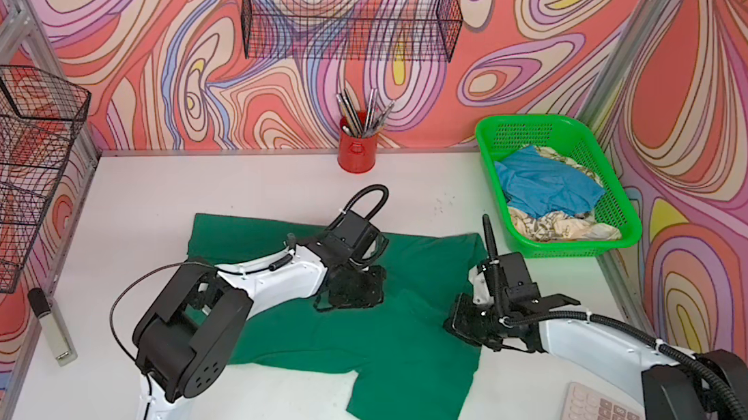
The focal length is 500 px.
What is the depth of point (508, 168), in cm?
111.8
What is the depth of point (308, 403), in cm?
86.5
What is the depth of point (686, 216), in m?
0.897
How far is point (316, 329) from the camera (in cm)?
93.1
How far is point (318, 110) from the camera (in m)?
1.207
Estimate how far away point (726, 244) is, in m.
0.804
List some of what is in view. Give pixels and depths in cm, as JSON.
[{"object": "beige patterned t shirt", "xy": [550, 227], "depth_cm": 104.3}, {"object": "metal utensils in cup", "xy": [360, 123], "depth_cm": 117.6}, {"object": "teal blue t shirt", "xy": [534, 183], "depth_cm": 111.0}, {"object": "green plastic basket", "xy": [557, 187], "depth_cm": 108.7}, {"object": "red utensil cup", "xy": [356, 154], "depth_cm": 116.3}]
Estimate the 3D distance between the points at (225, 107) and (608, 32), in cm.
85.0
